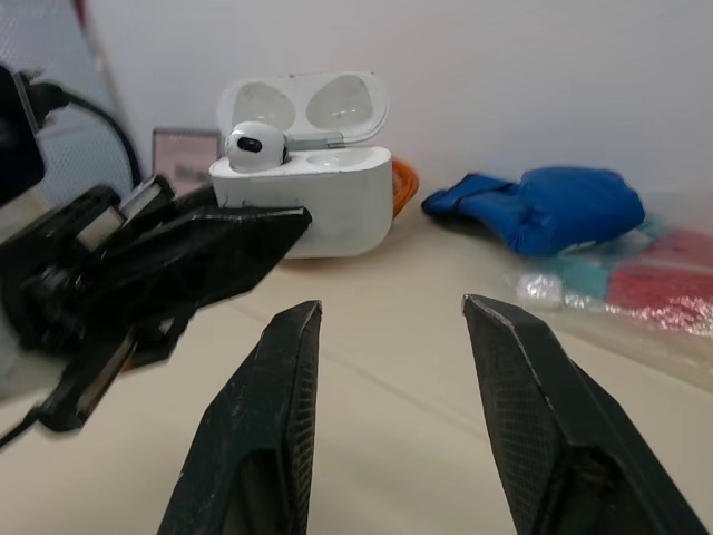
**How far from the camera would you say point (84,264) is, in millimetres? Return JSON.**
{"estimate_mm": 146}

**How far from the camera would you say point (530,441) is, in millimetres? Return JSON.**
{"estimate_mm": 65}

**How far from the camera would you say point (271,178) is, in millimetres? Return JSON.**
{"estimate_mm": 140}

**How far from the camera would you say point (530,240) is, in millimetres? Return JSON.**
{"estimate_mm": 506}

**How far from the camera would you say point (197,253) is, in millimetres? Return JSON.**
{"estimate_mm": 140}

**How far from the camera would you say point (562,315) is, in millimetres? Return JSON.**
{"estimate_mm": 454}

